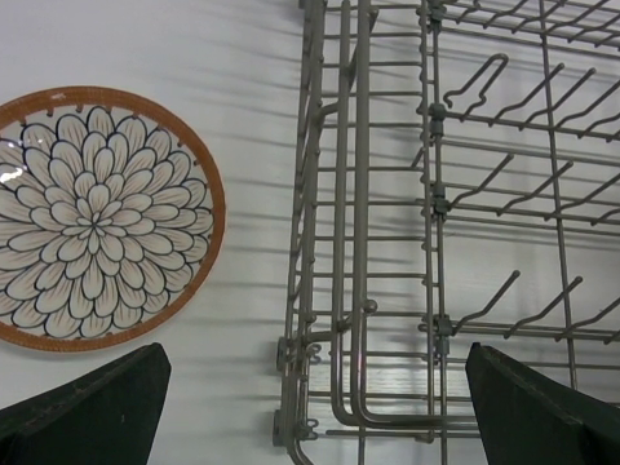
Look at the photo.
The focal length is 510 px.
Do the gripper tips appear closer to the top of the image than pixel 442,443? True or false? True
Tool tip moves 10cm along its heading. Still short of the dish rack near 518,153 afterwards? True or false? True
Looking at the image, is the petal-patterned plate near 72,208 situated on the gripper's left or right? Left
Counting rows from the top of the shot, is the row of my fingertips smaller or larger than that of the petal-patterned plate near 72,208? Larger
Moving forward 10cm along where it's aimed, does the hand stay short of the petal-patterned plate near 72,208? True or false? True
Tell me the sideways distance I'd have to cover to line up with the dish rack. Right by 17.3cm
